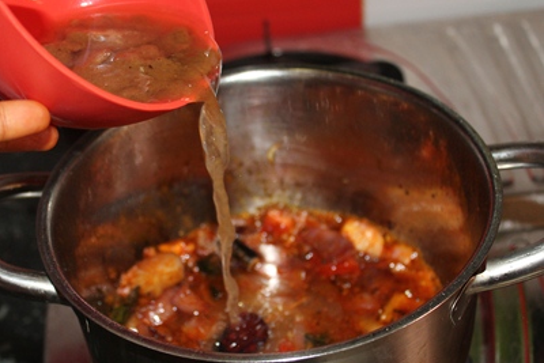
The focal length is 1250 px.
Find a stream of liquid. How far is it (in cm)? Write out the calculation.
Location: (221, 195)
Edges: (210, 89), (234, 320)
Apparent size = √((234 − 210)² + (320 − 89)²) = 232 px
Real size ≈ 10.5 cm
Distance = focal length × real size ÷ apparent size = 1250 × 10.5 ÷ 232 = 56.6 cm
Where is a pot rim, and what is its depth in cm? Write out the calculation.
Location: (306, 354)
Edges: (45, 264), (498, 191)
Apparent size = √((498 − 45)² + (264 − 191)²) = 459 px
Real size ≈ 18.0 cm
Distance = focal length × real size ÷ apparent size = 1250 × 18.0 ÷ 459 = 49.0 cm
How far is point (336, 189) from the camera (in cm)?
64.9
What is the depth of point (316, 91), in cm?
61.2
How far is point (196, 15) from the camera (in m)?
0.53
